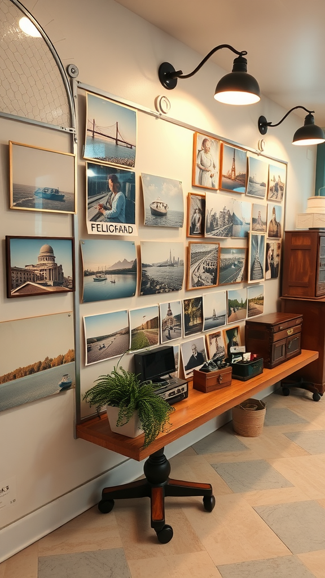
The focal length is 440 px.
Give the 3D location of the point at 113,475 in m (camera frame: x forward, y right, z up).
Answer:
(2.64, -0.29, -1.12)

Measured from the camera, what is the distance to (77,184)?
230cm

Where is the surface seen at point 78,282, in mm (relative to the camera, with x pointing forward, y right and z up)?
(2328, -448, 34)

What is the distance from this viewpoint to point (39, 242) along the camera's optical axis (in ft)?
6.88

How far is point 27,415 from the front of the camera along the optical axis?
2.13 m

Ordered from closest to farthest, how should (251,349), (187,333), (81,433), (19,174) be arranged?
(19,174), (81,433), (187,333), (251,349)

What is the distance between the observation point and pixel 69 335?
7.54ft

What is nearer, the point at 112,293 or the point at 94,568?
the point at 94,568

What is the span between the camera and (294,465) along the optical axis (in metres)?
3.04

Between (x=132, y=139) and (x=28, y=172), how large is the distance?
0.78m

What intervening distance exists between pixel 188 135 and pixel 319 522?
8.29 ft

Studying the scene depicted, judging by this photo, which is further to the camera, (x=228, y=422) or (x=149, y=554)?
(x=228, y=422)

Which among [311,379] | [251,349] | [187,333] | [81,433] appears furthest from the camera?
[311,379]

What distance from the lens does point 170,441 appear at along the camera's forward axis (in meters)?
2.23

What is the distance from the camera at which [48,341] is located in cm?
219

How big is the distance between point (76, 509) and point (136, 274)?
1365 mm

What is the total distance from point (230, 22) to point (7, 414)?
2562 mm

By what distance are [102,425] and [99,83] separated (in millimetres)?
1843

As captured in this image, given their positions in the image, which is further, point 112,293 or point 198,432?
point 198,432

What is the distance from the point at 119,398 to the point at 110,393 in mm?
57

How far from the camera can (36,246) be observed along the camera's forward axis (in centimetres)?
209

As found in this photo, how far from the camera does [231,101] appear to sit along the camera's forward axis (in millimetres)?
2598

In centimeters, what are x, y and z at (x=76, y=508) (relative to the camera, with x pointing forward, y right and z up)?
(242, -47, -121)
